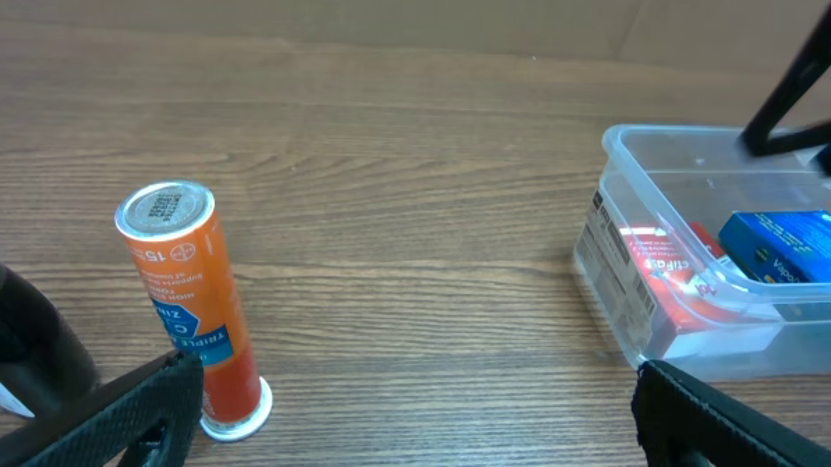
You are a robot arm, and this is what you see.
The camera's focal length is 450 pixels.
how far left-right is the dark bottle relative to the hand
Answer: left 0.152 m
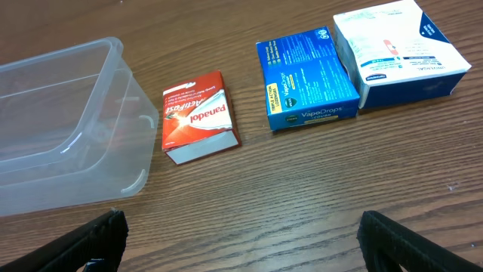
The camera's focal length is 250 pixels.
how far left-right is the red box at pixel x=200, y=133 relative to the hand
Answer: left 0.037 m
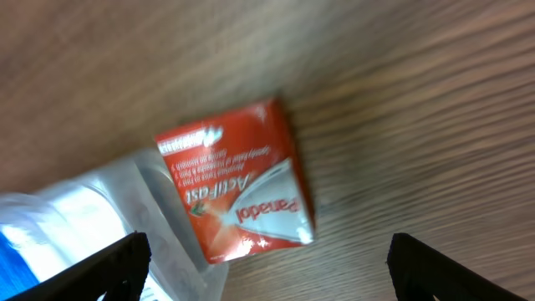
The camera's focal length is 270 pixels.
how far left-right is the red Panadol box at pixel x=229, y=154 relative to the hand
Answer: left 0.018 m
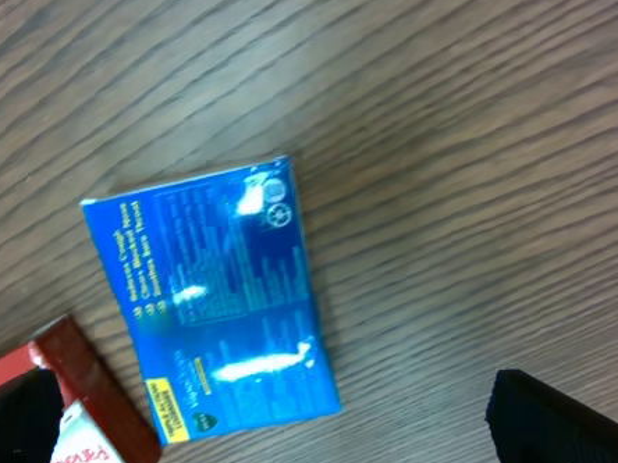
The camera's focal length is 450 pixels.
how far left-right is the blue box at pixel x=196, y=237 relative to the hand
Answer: left 0.028 m
